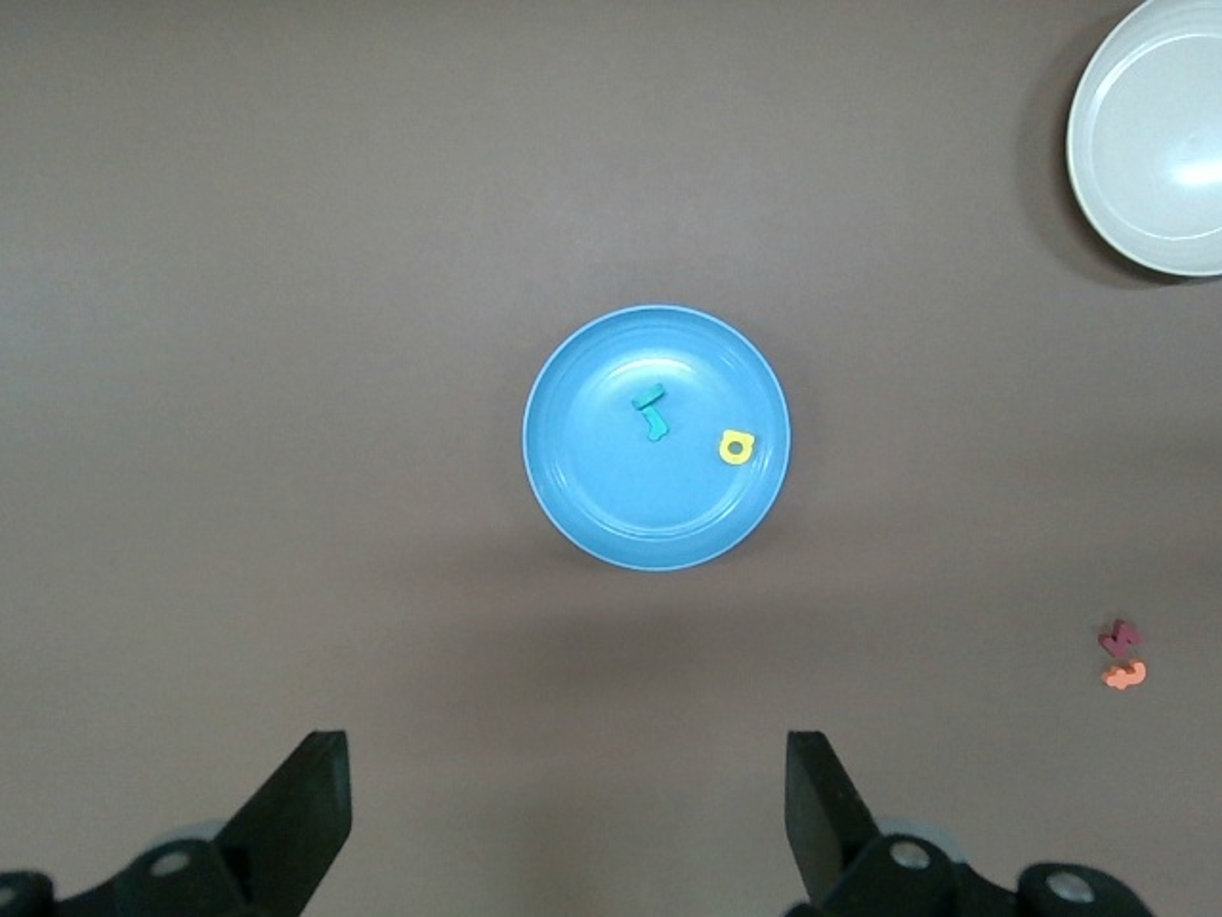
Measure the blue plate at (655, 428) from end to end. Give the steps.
Actual size ≈ 19.7 cm
Endpoints: (524, 438), (789, 438)
Apparent size = 789 − 524 = 265 px
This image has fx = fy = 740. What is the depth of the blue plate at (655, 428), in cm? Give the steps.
Depth = focal length × actual size ÷ apparent size = 740 × 19.7 ÷ 265 = 55.0 cm
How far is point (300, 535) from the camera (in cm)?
59.4
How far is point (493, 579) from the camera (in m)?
0.594
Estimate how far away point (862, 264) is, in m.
0.550
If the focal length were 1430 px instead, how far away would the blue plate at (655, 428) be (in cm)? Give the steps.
Depth = focal length × actual size ÷ apparent size = 1430 × 19.7 ÷ 265 = 106.3 cm
